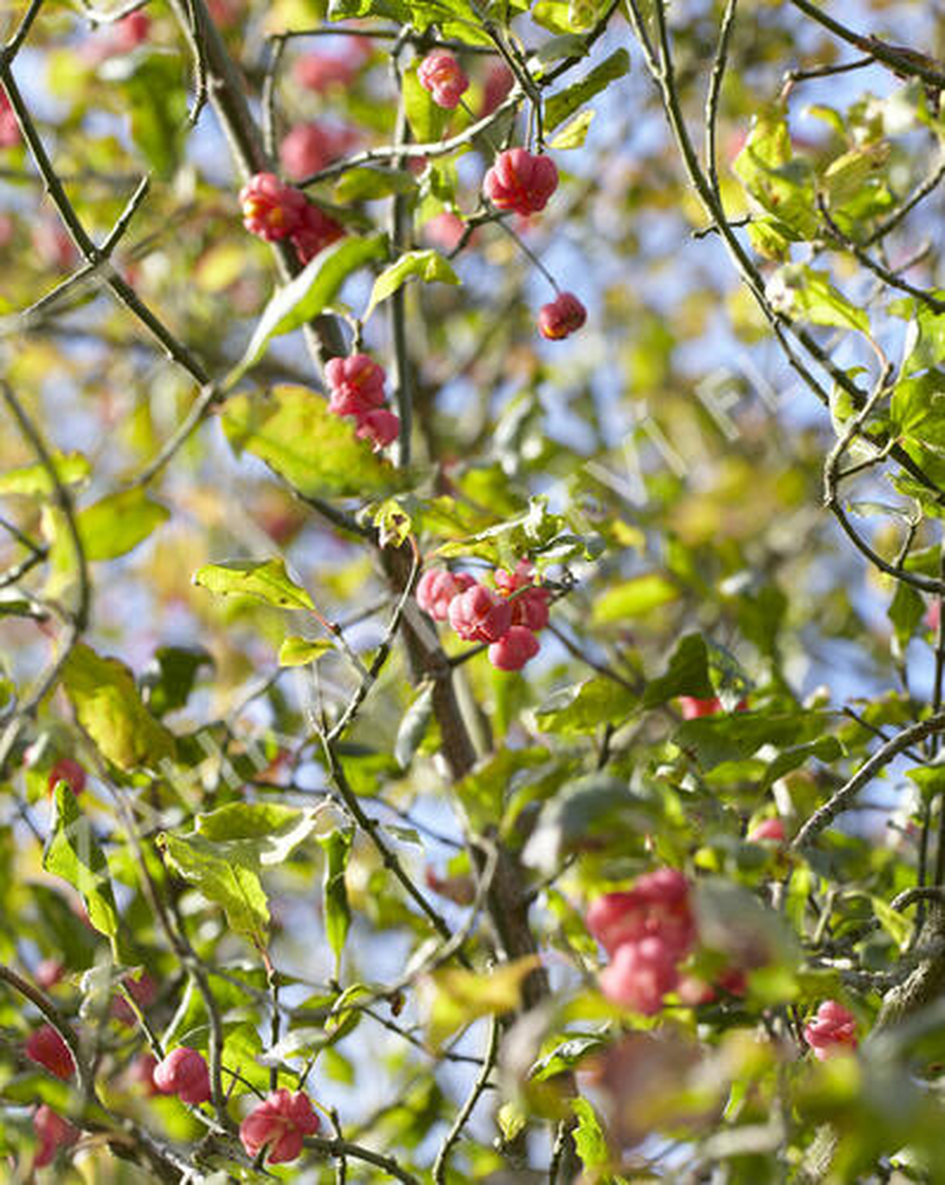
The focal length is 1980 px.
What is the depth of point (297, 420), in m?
0.328
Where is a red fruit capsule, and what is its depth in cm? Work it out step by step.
Location: (278, 1126)
Edge pixels: (247, 1150), (309, 1103)
Apparent size = √((309 − 247)² + (1150 − 1103)²) = 78 px
Physical size ≈ 1.3 cm
Depth = focal length × physical size ÷ apparent size = 1980 × 1.3 ÷ 78 = 33.0 cm
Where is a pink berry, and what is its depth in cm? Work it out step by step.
Location: (647, 913)
Edge pixels: (588, 923), (690, 906)
Apparent size = √((690 − 588)² + (923 − 906)²) = 103 px
Physical size ≈ 1.5 cm
Depth = focal length × physical size ÷ apparent size = 1980 × 1.5 ÷ 103 = 28.8 cm
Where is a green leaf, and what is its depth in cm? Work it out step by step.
Location: (309, 444)
Edge pixels: (226, 404), (403, 487)
Apparent size = √((403 − 226)² + (487 − 404)²) = 195 px
Physical size ≈ 3.3 cm
Depth = focal length × physical size ÷ apparent size = 1980 × 3.3 ÷ 195 = 33.5 cm
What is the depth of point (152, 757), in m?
0.440
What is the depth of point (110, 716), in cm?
43.1
